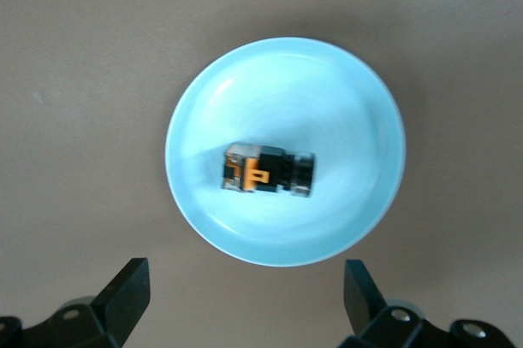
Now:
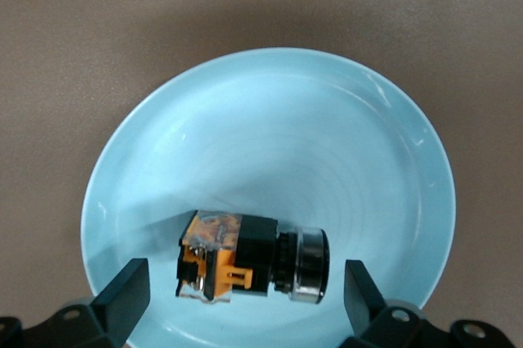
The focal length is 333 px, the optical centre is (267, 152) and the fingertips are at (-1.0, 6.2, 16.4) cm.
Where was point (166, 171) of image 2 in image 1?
[215, 116]
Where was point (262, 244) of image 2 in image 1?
[275, 157]
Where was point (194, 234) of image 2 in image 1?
[233, 151]
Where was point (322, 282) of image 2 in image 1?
[309, 182]
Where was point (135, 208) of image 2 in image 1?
[196, 140]
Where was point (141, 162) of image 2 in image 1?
[200, 110]
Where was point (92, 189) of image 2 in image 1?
[172, 125]
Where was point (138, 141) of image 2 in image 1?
[198, 97]
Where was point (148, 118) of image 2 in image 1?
[205, 82]
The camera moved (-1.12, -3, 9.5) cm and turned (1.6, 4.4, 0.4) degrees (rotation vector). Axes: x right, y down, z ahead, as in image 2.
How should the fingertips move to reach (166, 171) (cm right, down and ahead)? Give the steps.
In image 1: (215, 116)
Lens distortion: small
With the camera's turn undone = (215, 116) rotated by (-1.6, -4.4, -0.4) degrees = (188, 125)
Shift in y = 125 − 171 = -46 px
Pixels from centre = 125 − 152 = -27 px
Depth = (focal length × move down − pixels from centre × move ahead) ÷ shift = (333 × (-3) − (-27) × 9.5) ÷ (-46) = (-999 − (-256.5)) ÷ (-46) = -742.5 ÷ (-46) = 16.1 cm
Right of the camera = (x − centre x) × depth ÷ focal length = (166 − 267) × 16.1 ÷ 333 = -4.9 cm
Down from the camera = (y − centre y) × depth ÷ focal length = (171 − 152) × 16.1 ÷ 333 = 0.9 cm
Offset = (right, down, depth) − fingertips = (-4.9, 0.9, 16.1) − (-1.0, 6.2, 16.4) = (-3.9, -5.3, -0.3) cm
Is that point where the fingertips would close? no
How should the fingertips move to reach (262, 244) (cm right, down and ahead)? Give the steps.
In image 1: (275, 157)
Lens distortion: small
With the camera's turn undone = (275, 157) rotated by (-1.6, -4.4, -0.4) degrees = (249, 166)
Shift in y = 166 − 244 = -78 px
Pixels from centre = 166 − 152 = 14 px
Depth = (focal length × move down − pixels from centre × move ahead) ÷ shift = (333 × (-3) − 14 × 9.5) ÷ (-78) = (-999 − 133) ÷ (-78) = -1132 ÷ (-78) = 14.5 cm
Right of the camera = (x − centre x) × depth ÷ focal length = (262 − 267) × 14.5 ÷ 333 = -0.2 cm
Down from the camera = (y − centre y) × depth ÷ focal length = (244 − 152) × 14.5 ÷ 333 = 4.0 cm
Offset = (right, down, depth) − fingertips = (-0.2, 4.0, 14.5) − (-1.0, 6.2, 16.4) = (0.8, -2.2, -1.9) cm
Is that point where the fingertips would close? no
